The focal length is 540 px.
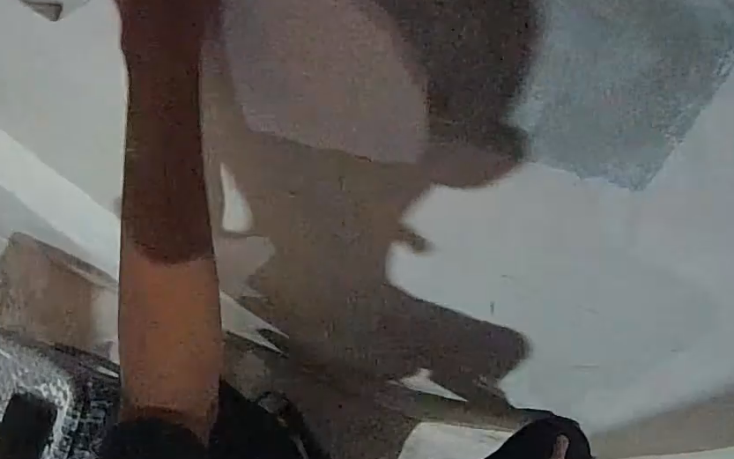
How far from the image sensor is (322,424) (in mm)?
1064

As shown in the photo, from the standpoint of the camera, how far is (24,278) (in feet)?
3.655

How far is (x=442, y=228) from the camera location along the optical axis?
1.271ft

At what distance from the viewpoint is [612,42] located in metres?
0.202

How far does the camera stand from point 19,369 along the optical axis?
0.665 meters

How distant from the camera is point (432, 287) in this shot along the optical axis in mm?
470

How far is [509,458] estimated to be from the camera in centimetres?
71.1

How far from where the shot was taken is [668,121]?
0.224 m

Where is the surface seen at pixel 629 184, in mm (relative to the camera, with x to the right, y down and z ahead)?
(145, -22, 272)

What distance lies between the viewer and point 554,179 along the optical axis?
294 millimetres
